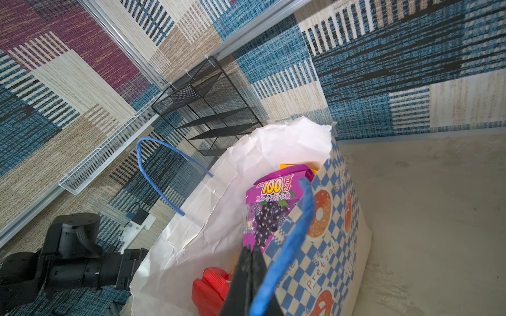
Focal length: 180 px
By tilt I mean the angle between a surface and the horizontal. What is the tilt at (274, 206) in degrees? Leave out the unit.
22
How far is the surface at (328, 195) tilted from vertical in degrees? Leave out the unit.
3
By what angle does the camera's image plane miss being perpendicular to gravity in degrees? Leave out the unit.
57
